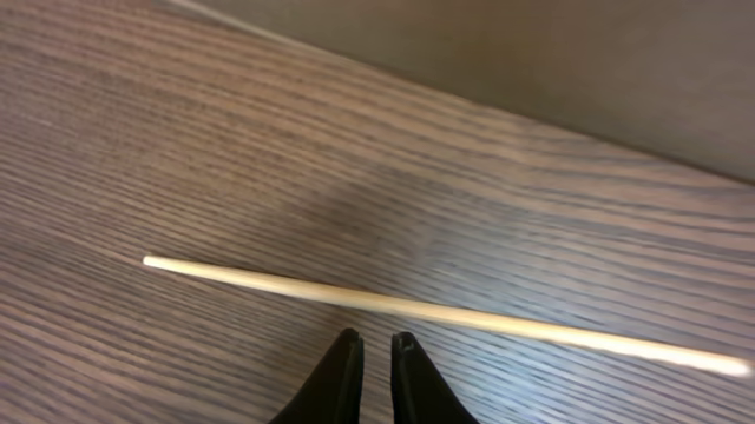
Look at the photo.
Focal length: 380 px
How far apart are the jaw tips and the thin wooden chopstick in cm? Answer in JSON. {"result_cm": 15}
